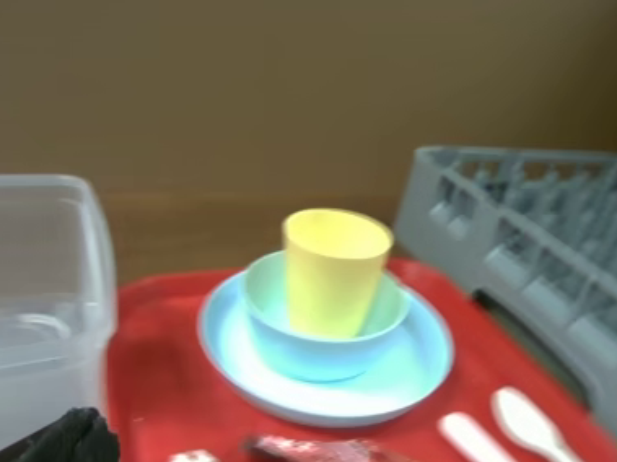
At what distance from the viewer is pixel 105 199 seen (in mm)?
578

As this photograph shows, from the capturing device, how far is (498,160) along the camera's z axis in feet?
2.015

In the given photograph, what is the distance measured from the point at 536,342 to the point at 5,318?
15.29 inches

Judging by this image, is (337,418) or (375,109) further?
(375,109)

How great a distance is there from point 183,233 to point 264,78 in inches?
7.66

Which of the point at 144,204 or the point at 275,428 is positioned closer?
the point at 275,428

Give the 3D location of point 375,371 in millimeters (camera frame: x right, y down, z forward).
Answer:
(48, 101, 374)

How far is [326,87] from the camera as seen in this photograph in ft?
2.046

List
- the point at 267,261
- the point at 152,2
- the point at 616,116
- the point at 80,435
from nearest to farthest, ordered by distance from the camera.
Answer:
the point at 80,435 → the point at 267,261 → the point at 152,2 → the point at 616,116

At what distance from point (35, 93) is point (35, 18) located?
67mm

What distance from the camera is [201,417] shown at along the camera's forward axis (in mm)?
328

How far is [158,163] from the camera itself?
0.600 meters

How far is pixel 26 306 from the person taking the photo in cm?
39.4

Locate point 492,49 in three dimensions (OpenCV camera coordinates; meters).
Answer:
(0.241, -0.238, 0.674)

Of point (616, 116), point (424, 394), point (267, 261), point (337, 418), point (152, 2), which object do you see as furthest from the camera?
point (616, 116)

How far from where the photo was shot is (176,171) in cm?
61.1

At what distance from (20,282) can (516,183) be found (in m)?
0.525

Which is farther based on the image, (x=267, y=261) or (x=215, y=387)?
(x=267, y=261)

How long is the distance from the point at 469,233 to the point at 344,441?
242 mm

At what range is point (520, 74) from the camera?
706mm

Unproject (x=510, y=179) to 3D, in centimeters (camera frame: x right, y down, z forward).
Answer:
(24.8, -6.3, 62.8)

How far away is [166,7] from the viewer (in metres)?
0.533

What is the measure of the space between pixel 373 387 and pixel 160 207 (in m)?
0.327
